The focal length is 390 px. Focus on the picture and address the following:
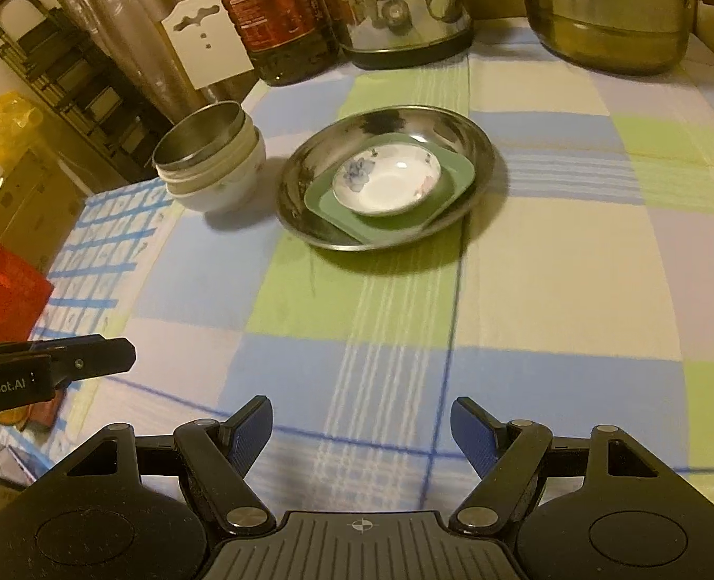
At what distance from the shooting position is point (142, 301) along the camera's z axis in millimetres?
409

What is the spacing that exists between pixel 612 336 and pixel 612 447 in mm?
196

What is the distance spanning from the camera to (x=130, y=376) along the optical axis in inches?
13.81

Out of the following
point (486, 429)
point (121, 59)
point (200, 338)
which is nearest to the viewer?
point (486, 429)

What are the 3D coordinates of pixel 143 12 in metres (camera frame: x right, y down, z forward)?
(-1.047, -1.384, 1.367)

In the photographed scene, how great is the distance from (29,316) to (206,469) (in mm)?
1477

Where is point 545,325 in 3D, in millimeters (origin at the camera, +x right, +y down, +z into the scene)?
(132, 24, 253)

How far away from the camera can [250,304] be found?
1.155 feet

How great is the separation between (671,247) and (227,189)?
16.62 inches

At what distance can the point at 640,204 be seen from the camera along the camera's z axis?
0.277 metres

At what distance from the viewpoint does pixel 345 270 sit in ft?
1.120

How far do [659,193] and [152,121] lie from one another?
2.497 m

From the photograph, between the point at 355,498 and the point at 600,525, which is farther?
the point at 355,498

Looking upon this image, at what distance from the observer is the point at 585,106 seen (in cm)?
36.9

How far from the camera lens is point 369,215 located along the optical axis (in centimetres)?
34.7

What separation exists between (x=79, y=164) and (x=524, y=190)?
208.9cm

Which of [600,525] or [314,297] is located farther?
[314,297]

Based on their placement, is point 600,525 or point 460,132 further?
point 460,132

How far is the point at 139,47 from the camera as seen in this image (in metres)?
1.574

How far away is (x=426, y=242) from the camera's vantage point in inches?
13.04

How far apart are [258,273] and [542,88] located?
408 mm

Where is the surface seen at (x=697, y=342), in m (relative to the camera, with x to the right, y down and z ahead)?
(0.242, 0.033, 0.200)

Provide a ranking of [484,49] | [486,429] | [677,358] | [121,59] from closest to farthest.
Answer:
[486,429]
[677,358]
[484,49]
[121,59]
